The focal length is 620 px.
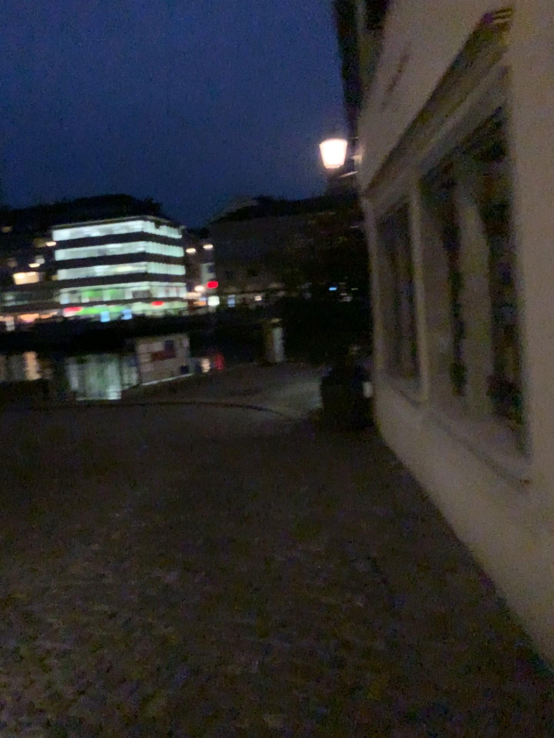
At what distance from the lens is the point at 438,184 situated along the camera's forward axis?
12.7ft

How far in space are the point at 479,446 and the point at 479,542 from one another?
1.86ft

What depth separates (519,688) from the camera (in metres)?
2.15

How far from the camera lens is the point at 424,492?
4543 mm

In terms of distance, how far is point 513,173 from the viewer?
2.37 meters

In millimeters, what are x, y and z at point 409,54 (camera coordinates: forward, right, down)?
(4113, 893, -2041)

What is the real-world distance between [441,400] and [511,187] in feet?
6.61

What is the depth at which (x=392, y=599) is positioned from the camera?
2.89 m

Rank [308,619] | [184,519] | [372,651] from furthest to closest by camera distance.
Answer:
[184,519] > [308,619] > [372,651]

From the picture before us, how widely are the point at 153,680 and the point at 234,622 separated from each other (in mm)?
489

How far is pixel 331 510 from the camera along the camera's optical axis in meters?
4.25

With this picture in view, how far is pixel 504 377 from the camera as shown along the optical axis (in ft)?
10.3

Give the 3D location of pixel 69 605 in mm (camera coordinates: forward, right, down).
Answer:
(3021, -1011, 1198)

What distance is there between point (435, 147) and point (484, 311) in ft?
3.22

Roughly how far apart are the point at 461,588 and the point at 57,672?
6.02ft

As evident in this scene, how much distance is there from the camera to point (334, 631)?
2.62 metres

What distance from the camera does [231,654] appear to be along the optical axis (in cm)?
249

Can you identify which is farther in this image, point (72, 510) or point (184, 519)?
point (72, 510)

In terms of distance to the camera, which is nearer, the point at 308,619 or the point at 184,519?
the point at 308,619

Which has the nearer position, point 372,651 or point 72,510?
point 372,651

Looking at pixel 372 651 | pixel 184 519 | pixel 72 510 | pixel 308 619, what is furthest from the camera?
pixel 72 510

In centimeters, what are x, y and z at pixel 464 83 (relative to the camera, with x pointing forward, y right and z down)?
(288, 88, -129)

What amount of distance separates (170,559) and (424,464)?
217 cm
